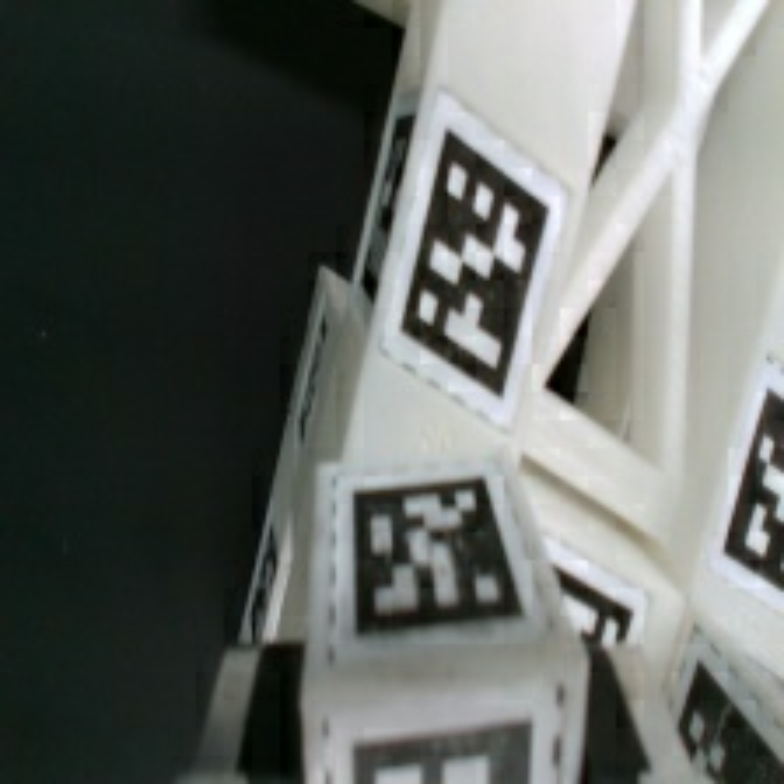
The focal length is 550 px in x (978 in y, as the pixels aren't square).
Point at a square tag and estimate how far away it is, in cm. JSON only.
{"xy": [481, 232], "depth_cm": 9.9}
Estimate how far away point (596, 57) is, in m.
0.098
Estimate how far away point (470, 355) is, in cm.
10.1
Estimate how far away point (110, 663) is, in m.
0.191
